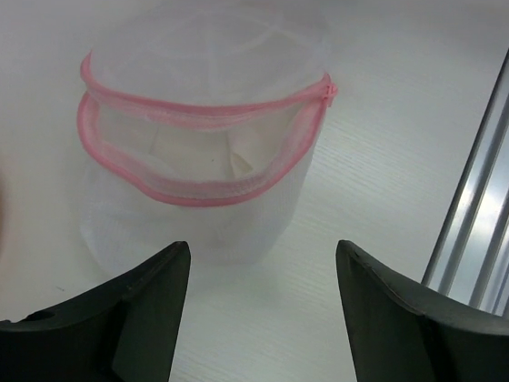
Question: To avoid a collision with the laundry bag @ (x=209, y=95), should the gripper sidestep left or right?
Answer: right

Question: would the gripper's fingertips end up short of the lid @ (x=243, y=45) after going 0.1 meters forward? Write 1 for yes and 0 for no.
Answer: 1

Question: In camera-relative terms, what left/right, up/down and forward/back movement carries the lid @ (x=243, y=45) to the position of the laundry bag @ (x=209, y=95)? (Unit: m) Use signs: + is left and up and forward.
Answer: 0.029, -0.048, -0.007

